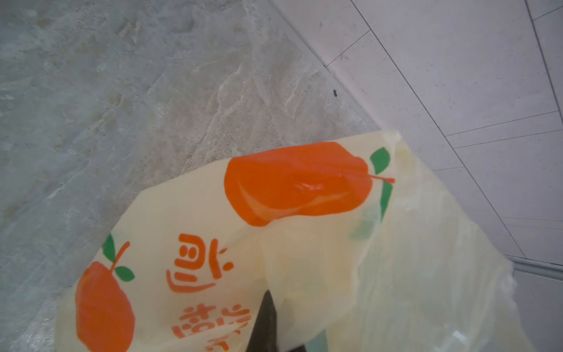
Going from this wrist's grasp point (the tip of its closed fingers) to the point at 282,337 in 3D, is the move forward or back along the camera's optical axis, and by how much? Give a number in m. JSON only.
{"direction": "back", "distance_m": 0.026}

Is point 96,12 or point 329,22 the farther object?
point 329,22

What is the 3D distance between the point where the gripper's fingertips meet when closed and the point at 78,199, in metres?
0.202

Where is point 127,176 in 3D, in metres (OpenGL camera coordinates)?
(-0.148, 0.007, -0.197)

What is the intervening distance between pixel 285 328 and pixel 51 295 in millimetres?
226

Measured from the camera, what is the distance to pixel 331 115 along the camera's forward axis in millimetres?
329

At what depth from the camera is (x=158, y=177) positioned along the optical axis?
0.209 m

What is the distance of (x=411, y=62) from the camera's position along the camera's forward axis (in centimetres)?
28.7

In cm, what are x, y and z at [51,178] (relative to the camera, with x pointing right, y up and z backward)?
(-19.6, 0.4, -17.1)

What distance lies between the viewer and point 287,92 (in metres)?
0.288

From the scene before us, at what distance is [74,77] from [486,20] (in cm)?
43.5

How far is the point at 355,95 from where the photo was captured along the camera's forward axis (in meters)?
0.358

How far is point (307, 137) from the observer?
11.94 inches

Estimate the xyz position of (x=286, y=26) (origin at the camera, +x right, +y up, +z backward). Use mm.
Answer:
(17, 218, -291)

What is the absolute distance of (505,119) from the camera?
0.968ft

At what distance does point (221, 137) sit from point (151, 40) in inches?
4.59

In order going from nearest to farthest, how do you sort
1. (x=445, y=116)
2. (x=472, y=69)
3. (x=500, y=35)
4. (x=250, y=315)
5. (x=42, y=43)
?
(x=250, y=315), (x=42, y=43), (x=500, y=35), (x=472, y=69), (x=445, y=116)

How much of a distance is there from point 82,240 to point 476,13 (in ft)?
1.527

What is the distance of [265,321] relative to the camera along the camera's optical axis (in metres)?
0.074

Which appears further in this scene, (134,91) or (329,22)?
(329,22)

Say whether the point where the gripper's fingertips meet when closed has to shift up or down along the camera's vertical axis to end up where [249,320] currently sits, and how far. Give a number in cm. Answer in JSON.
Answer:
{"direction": "down", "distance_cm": 2.1}

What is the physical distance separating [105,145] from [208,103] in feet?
0.363

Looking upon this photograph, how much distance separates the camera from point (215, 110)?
239 mm

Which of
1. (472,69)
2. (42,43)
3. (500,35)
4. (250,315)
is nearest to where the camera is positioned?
(250,315)

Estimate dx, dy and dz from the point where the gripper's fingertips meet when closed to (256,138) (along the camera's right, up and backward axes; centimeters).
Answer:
(-2.4, 10.7, -16.9)

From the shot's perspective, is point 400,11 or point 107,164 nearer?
point 107,164

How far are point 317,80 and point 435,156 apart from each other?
0.302 m
